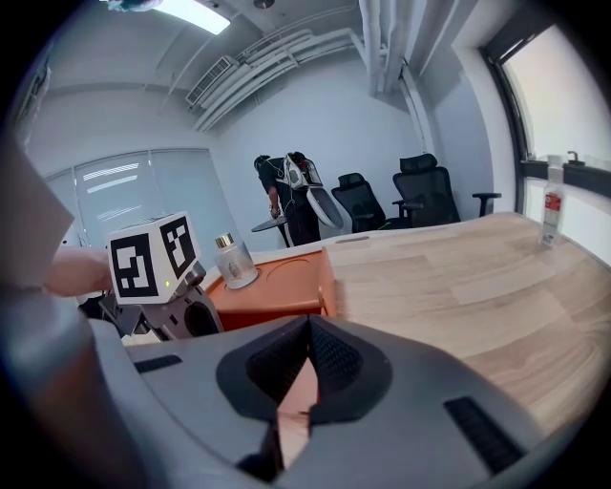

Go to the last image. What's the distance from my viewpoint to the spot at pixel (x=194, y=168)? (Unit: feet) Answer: About 6.0 feet.
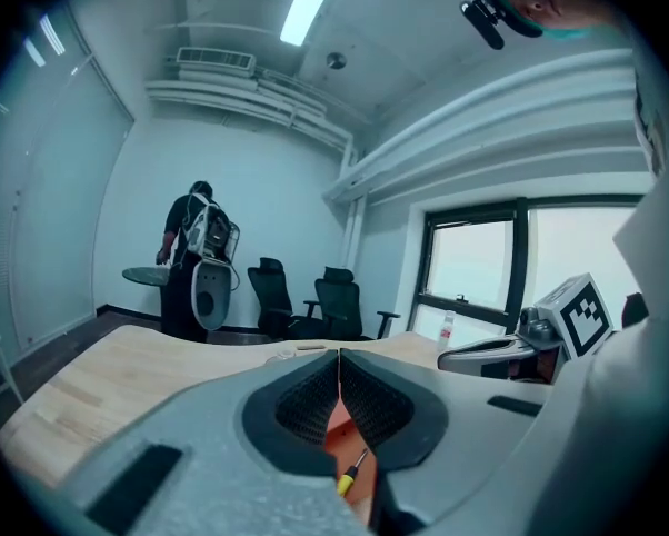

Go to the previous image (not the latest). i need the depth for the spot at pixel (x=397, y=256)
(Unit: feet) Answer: About 1.0 feet.
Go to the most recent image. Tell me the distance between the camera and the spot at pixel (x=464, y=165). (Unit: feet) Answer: About 3.4 feet.
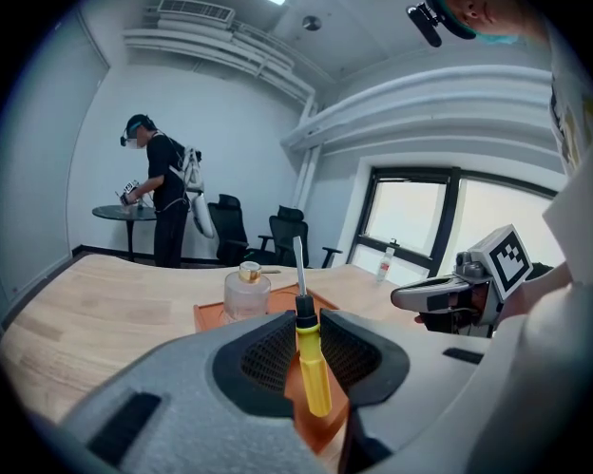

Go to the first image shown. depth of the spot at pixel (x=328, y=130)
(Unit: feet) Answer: About 5.3 feet.
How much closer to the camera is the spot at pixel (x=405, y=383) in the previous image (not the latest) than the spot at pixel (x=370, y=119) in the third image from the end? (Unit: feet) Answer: 4.4 feet.
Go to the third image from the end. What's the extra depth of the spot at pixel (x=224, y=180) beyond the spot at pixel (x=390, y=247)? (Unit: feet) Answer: About 6.3 feet.
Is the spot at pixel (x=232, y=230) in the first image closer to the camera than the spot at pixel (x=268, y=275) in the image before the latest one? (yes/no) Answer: No.
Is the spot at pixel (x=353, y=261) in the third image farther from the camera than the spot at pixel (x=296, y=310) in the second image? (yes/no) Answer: No.
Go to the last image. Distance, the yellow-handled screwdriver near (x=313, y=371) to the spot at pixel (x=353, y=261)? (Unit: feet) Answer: About 5.7 feet.
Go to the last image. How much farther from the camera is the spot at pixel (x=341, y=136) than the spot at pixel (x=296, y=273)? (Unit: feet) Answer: About 2.8 feet.
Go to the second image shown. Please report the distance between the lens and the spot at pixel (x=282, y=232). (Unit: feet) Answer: About 6.7 feet.
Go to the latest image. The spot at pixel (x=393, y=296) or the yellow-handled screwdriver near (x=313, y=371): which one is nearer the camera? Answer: The yellow-handled screwdriver near (x=313, y=371).
